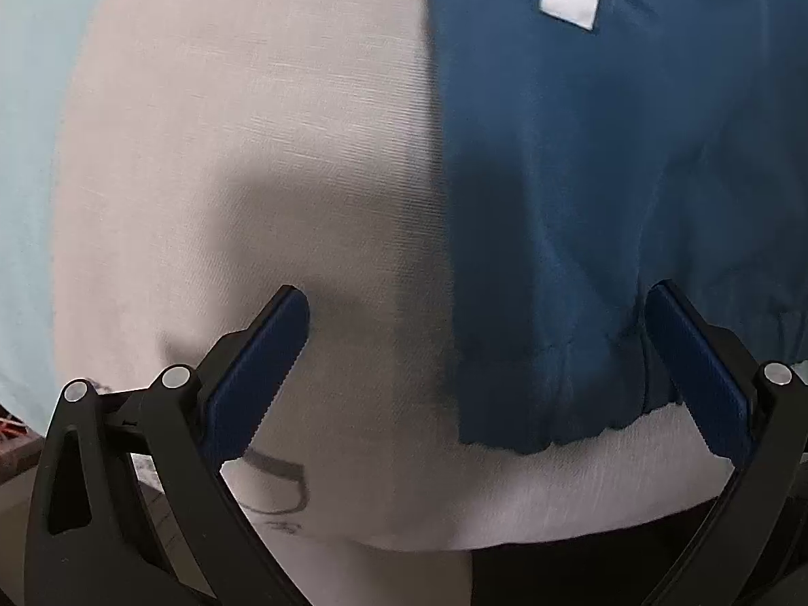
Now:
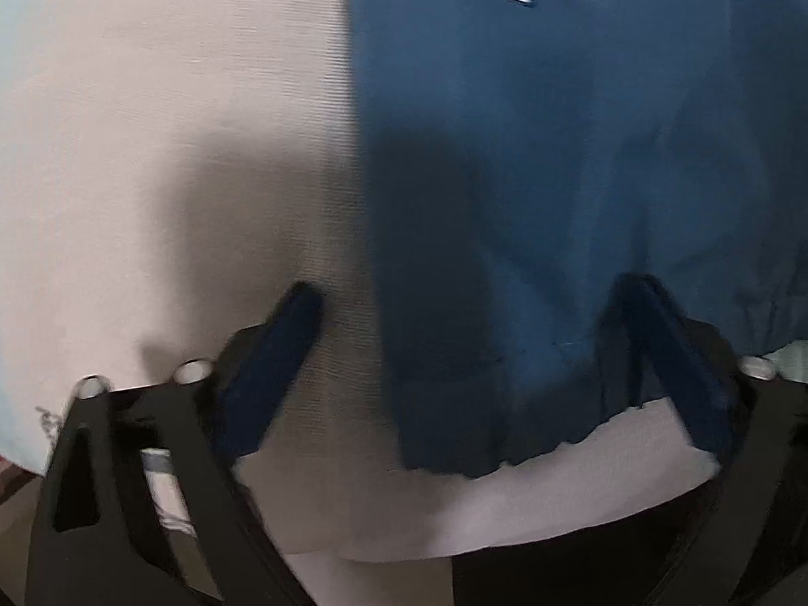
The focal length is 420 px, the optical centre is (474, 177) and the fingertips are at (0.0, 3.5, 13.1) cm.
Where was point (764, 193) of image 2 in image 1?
[796, 211]
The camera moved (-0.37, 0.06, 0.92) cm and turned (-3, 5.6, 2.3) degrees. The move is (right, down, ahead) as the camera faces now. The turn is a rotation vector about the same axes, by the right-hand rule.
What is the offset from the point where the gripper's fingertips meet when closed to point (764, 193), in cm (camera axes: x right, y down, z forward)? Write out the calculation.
Match in image 1: (796, 211)
Lens distortion: too large to triangulate
Depth by eye: about 13.7 cm
Right of the camera: about 11.4 cm
Down from the camera: about 0.7 cm
Offset = (right, down, depth) - fingertips = (11.4, 0.7, 13.7) - (0.0, 3.5, 13.1) = (11.4, -2.8, 0.6) cm
Would the fingertips close on that exact spot? no
